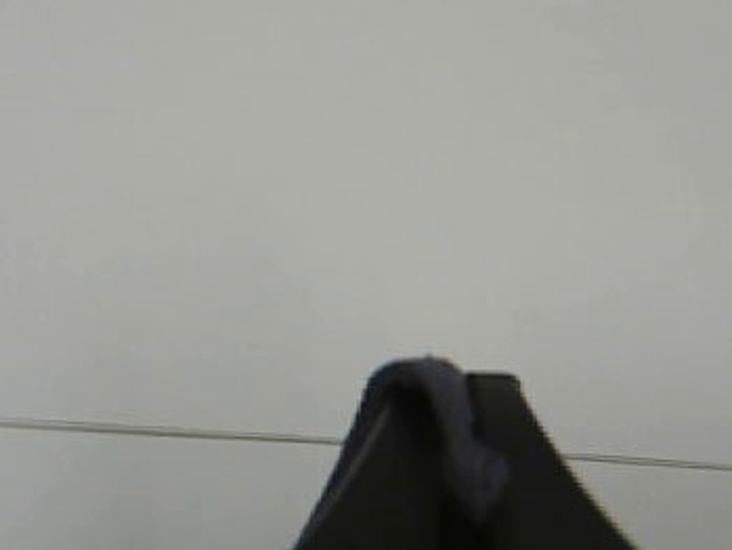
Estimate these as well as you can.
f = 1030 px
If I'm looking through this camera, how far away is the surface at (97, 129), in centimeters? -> About 62.7 centimeters.
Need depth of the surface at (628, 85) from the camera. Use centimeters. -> About 83.4 centimeters from the camera.
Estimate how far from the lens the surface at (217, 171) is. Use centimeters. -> That's 63.3 centimeters.
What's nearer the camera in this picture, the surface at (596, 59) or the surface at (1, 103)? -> I'd say the surface at (1, 103).
